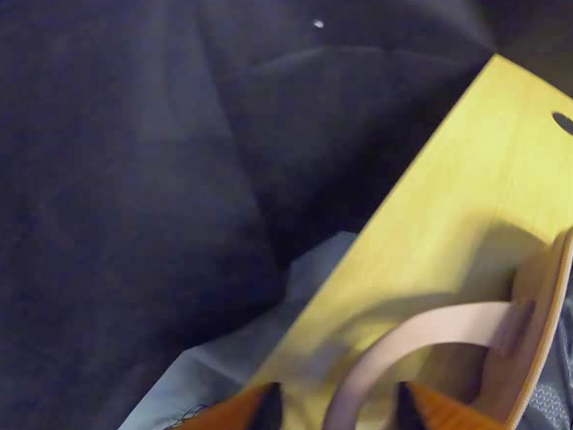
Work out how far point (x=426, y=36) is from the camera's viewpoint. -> That's 37.2 cm.
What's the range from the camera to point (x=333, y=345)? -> 16.1 cm or so.
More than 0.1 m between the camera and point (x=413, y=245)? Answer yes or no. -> yes
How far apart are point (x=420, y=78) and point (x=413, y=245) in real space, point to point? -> Approximately 39.3 cm.
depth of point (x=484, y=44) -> That's 36.8 cm.
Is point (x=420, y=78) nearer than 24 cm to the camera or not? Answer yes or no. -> no
